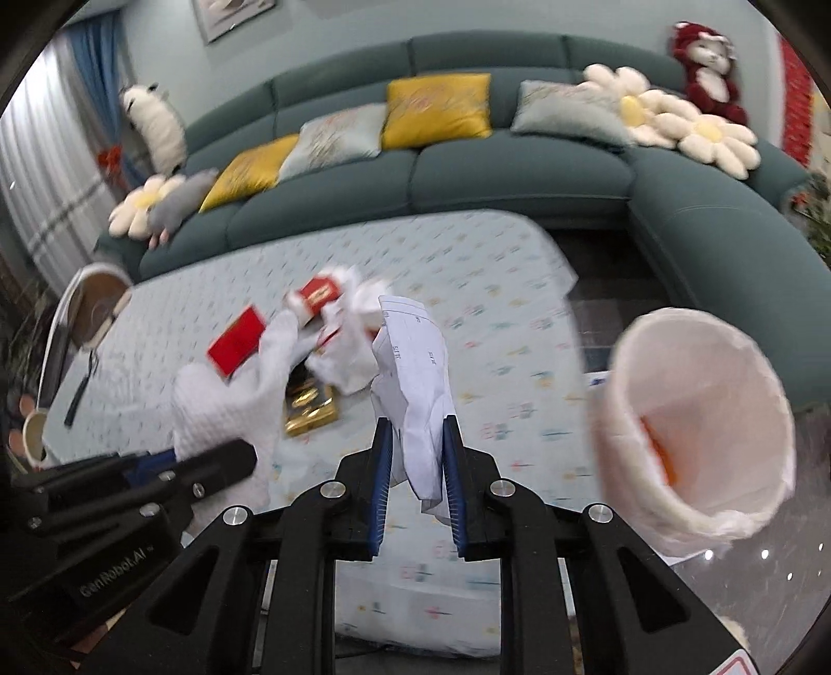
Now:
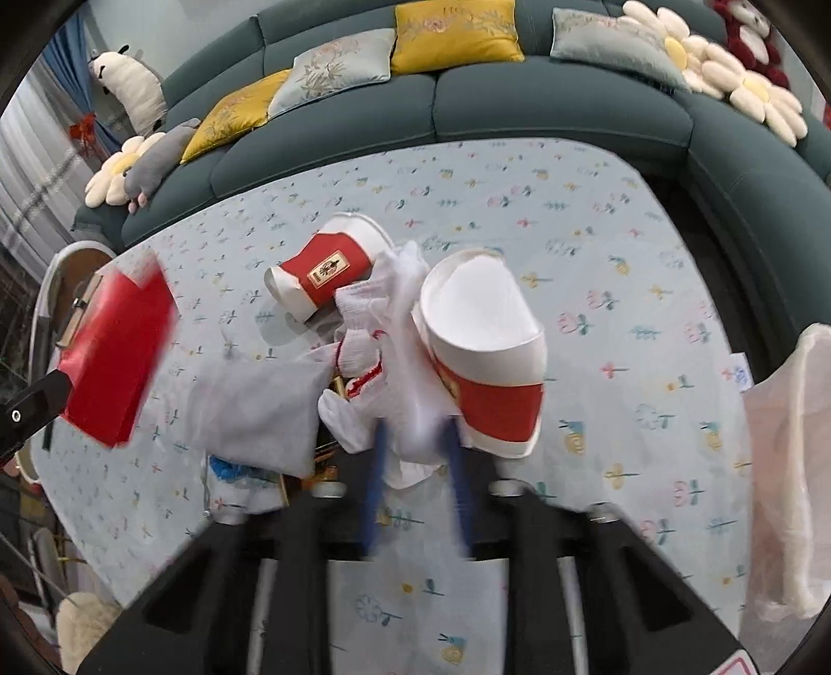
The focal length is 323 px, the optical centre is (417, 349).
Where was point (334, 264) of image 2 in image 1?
[323, 292]
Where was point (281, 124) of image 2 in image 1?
[289, 189]
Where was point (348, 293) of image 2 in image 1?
[328, 307]
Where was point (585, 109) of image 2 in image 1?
[534, 178]
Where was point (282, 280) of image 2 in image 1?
[294, 298]
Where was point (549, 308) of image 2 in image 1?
[440, 315]
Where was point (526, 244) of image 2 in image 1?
[436, 282]
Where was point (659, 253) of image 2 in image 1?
[527, 280]
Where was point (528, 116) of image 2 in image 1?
[485, 188]
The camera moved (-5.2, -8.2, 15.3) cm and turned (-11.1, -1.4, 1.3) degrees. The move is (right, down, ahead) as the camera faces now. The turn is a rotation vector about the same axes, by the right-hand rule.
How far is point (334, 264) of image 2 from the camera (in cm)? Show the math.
Match in image 1: (323, 292)
Lens distortion: small
Corrected for the turn = (323, 292) rotated by (11.1, 1.4, -1.3) degrees = (325, 227)
Parallax in y = 227 - 264 = -37 px
Pixels from centre = 227 - 349 = -122 px
Depth = (focal length · move down - pixels from centre · move ahead) / parallax = (323 · (-8.2) - (-122) · 15.3) / (-37) = (-2648.6 - (-1866.6)) / (-37) = -782 / (-37) = 21.1 cm
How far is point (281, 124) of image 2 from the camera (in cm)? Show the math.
Match in image 1: (289, 189)
Lens distortion: too large to triangulate
Depth by eye ≈ 70.6 cm
